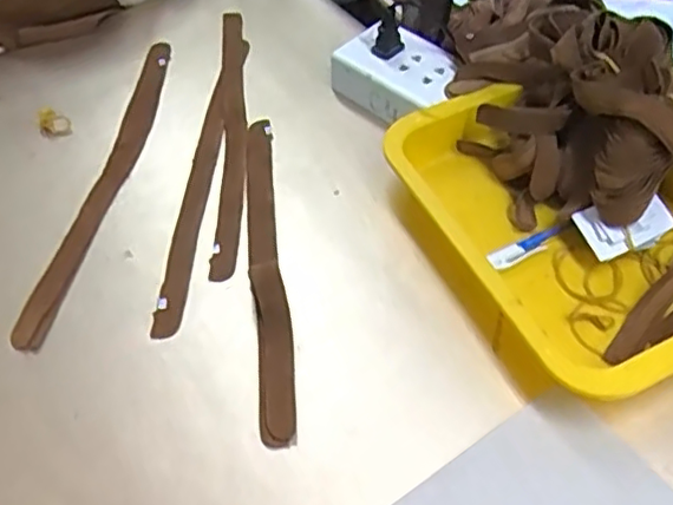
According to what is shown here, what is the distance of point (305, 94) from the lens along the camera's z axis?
61.9cm

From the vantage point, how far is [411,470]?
406 millimetres

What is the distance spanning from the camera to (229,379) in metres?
0.439

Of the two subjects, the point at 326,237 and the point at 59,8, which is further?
the point at 59,8

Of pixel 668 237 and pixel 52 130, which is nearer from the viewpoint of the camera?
pixel 668 237

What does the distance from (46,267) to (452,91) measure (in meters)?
0.330

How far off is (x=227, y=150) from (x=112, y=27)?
218mm

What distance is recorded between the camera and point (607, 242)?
18.55 inches

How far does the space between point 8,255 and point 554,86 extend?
409mm

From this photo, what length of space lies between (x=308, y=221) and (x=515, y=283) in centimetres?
15.3

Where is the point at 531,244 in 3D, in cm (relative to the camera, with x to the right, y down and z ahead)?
(13.6, -0.5, 49.6)

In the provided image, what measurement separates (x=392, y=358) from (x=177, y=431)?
139mm

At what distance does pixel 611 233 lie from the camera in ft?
1.547

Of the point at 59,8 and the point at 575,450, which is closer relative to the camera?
the point at 575,450

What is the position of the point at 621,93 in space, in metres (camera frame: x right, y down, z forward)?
(0.184, -0.103, 0.459)

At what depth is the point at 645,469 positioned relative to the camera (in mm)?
395

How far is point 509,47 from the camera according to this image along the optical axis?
1.866ft

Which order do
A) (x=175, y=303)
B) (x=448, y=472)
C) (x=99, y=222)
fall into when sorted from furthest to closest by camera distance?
(x=99, y=222), (x=175, y=303), (x=448, y=472)

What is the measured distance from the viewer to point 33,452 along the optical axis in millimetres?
408

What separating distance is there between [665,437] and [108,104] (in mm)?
491

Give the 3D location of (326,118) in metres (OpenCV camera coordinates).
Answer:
(-0.008, -0.113, 0.599)

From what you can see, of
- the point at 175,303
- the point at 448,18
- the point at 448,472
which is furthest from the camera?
the point at 448,18

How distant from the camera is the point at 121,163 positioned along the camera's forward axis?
21.98 inches
